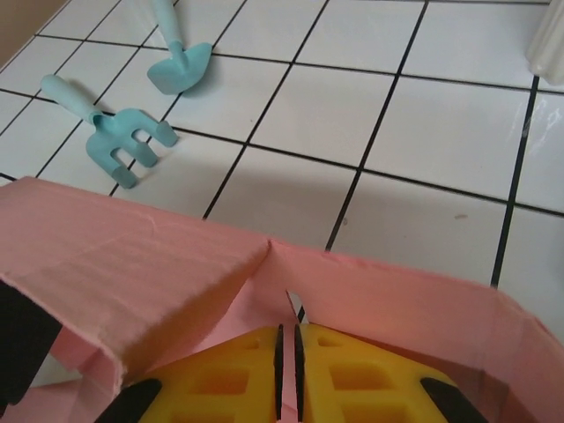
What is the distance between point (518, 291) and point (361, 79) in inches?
7.95

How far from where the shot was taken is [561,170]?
22.2 cm

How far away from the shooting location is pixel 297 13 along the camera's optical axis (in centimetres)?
36.5

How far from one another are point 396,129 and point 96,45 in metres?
0.388

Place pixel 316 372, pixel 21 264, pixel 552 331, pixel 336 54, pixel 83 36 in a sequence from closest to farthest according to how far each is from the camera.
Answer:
pixel 316 372
pixel 21 264
pixel 552 331
pixel 336 54
pixel 83 36

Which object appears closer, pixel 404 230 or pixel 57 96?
pixel 404 230

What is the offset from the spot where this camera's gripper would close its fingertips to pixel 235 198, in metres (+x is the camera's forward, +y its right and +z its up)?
(0.180, -0.038, 0.047)

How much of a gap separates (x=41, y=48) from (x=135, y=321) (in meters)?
0.546

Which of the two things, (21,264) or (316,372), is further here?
(21,264)

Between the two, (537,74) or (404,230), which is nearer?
(404,230)

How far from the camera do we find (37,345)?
0.149 m

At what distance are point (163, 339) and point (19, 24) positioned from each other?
25.69 inches

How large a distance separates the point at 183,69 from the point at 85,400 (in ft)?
0.999

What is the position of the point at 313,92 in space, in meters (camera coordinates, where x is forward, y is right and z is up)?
(0.306, 0.028, 0.108)

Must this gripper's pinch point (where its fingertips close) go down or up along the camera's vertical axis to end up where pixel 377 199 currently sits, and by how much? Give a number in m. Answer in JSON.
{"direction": "up", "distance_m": 0.045}

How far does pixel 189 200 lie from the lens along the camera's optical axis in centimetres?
28.3

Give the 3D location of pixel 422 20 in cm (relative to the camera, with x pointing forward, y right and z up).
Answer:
(31.6, 12.9, 17.8)

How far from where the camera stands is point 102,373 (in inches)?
8.06

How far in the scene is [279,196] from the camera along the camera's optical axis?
263 millimetres

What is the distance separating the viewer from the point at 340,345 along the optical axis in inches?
3.04

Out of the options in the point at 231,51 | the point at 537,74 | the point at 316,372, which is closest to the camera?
the point at 316,372

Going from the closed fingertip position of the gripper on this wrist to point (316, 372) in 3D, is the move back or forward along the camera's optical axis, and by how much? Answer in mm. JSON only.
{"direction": "back", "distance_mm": 28}

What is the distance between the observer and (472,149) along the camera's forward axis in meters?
0.244

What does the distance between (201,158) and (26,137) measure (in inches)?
8.79

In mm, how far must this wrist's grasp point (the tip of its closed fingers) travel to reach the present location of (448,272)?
153

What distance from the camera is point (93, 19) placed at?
46.5 centimetres

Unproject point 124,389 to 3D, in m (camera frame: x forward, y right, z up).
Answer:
(0.061, -0.028, -0.031)
